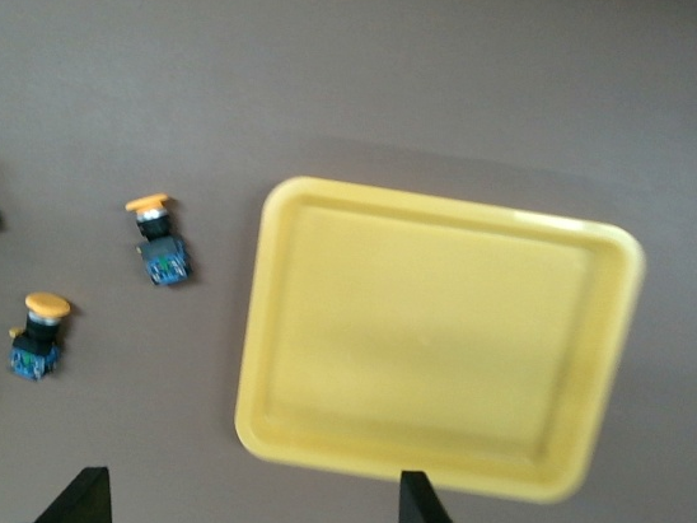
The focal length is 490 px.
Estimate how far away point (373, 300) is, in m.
0.47
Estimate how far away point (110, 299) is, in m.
0.48
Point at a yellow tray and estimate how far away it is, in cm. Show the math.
Location: (438, 336)
Edge pixels: (250, 313), (615, 368)
Size in pixels = sqrt((615 - 250)^2 + (368 - 313)^2) = 369 px
Physical size: about 33.6 cm
Depth = focal length * physical size / size in pixels = 490 * 33.6 / 369 = 44.6 cm
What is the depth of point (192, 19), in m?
0.43
